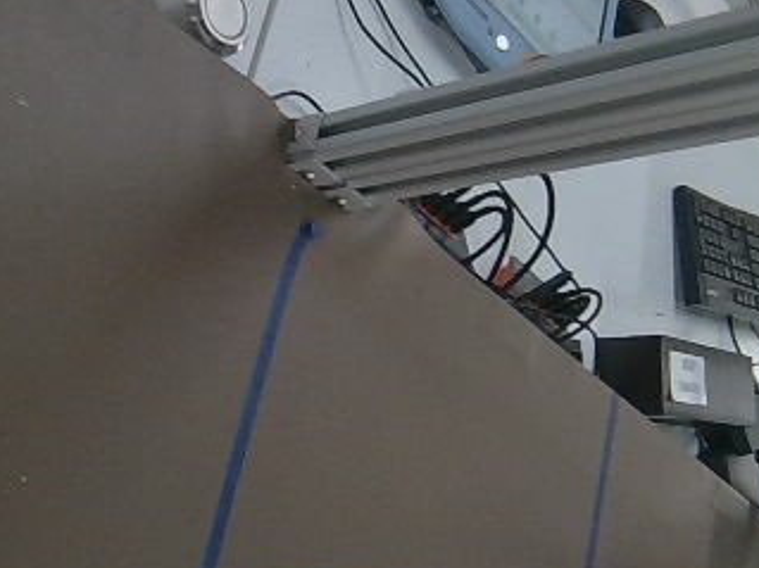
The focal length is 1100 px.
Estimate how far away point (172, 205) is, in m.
0.613
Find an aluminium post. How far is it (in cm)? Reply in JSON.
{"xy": [638, 103], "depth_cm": 53.1}
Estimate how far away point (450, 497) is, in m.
0.771
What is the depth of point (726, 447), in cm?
117.7
